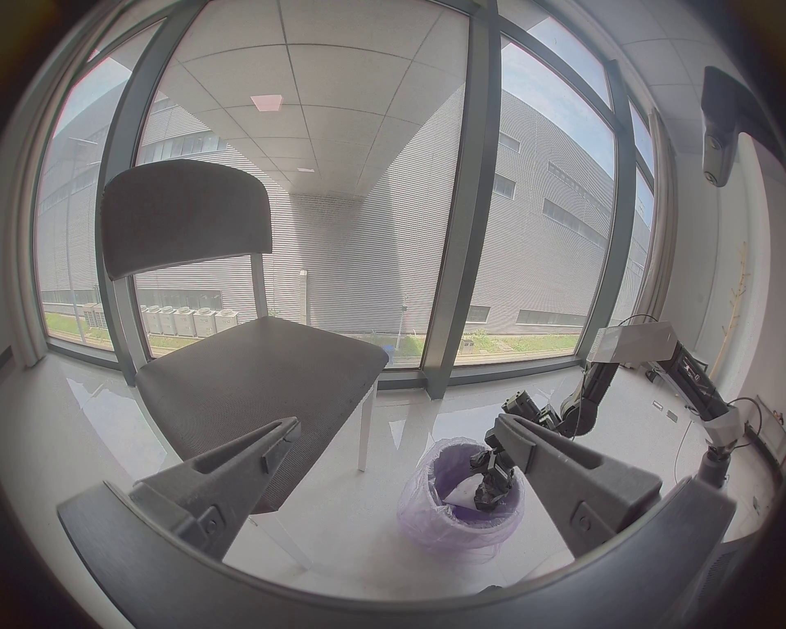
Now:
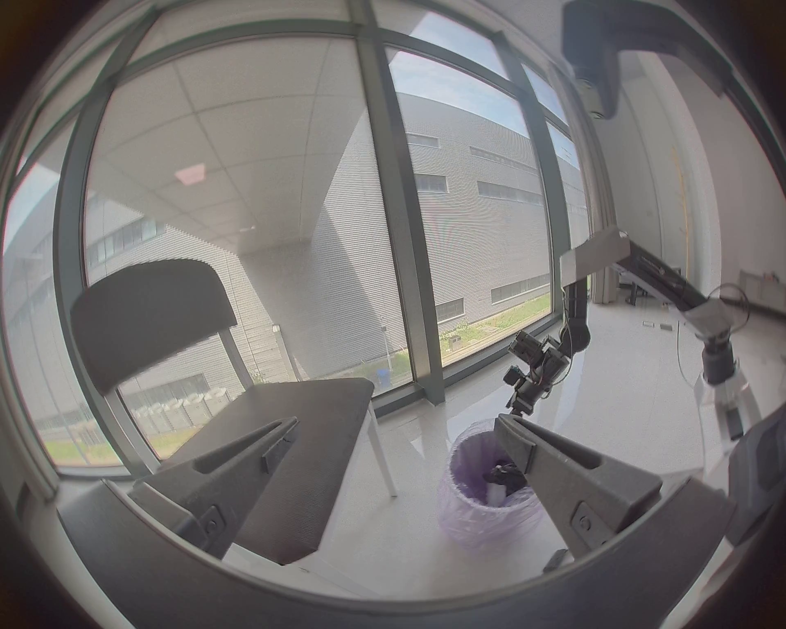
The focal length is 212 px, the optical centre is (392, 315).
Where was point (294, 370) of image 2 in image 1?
[307, 318]
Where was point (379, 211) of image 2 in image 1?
[443, 193]
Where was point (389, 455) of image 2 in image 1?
[369, 430]
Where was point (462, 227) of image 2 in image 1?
[516, 238]
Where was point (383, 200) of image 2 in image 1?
[450, 184]
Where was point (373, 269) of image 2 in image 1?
[416, 248]
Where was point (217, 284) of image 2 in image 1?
[265, 205]
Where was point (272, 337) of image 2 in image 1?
[296, 279]
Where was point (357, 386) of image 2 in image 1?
[372, 353]
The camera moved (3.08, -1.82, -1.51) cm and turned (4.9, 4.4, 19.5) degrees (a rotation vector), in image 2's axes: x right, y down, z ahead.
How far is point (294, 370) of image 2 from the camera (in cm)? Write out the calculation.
In image 1: (307, 318)
Lens distortion: small
Corrected for the turn = (307, 318) rotated by (-4.9, -4.4, -19.5) degrees = (296, 369)
Disparity in x = 296 - 294 = 2 px, too small to triangulate
Depth: about 81.0 cm
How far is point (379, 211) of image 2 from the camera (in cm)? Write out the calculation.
In image 1: (443, 193)
Lens distortion: too large to triangulate
Depth: about 85.2 cm
